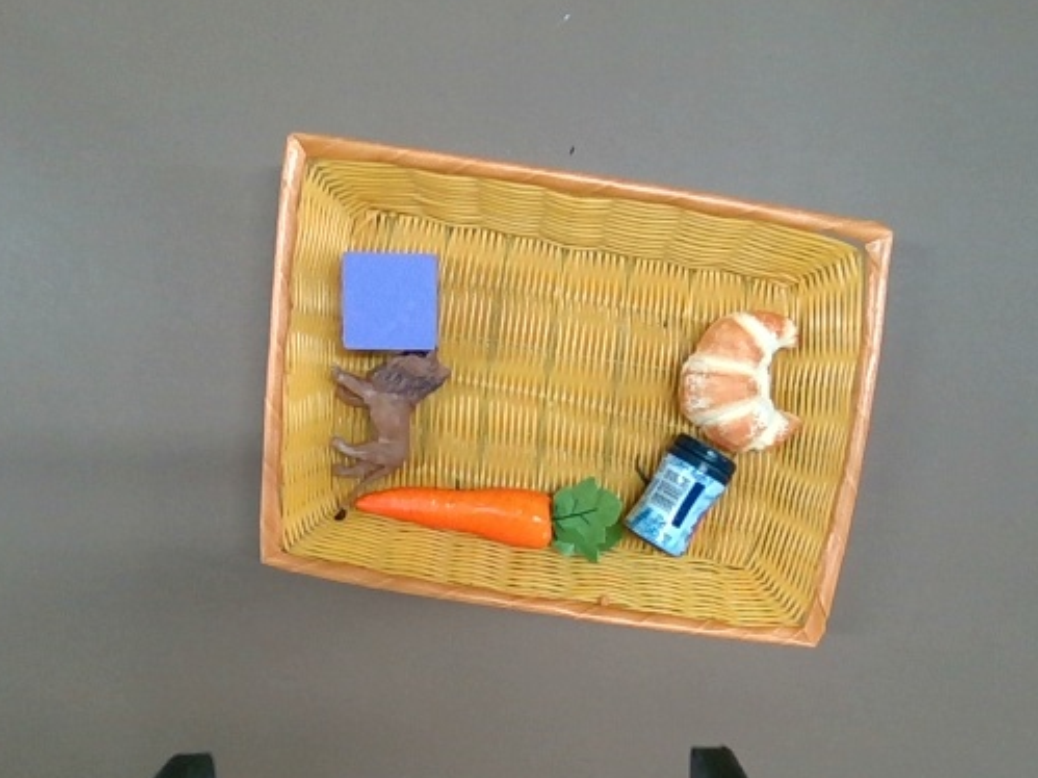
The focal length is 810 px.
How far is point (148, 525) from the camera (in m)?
0.605
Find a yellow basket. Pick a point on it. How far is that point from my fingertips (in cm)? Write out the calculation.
Where the fingertips would meet: pixel (457, 762), depth ≈ 16.4 cm
Yellow basket: pixel (843, 435), depth ≈ 54.5 cm
Ahead = object depth - fingertip depth = 54.5 - 16.4 = 38.1 cm
Right of the fingertips ≈ 23.7 cm
Down from the fingertips ≈ -8.3 cm
Distance = √(ahead² + right² + down²) = √(38.1² + 23.7² + (-8.3)²) = 45.6 cm
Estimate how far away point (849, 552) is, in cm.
60.9
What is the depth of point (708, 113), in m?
0.562
